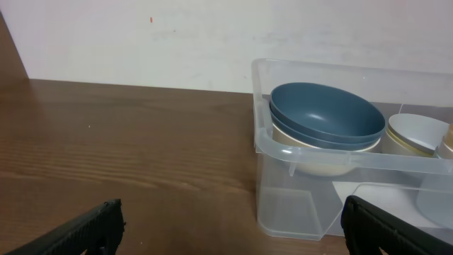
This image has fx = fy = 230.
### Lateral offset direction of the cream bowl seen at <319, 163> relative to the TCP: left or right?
Confirmed: right.

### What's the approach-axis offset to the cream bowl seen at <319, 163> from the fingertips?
That'd be 8.0 centimetres.

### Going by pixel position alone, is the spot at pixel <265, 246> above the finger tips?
No.

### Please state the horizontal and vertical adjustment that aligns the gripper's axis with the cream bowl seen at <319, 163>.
Move the gripper 7.3 centimetres right and 3.3 centimetres down.

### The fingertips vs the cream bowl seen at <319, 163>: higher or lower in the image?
The fingertips are lower in the image.

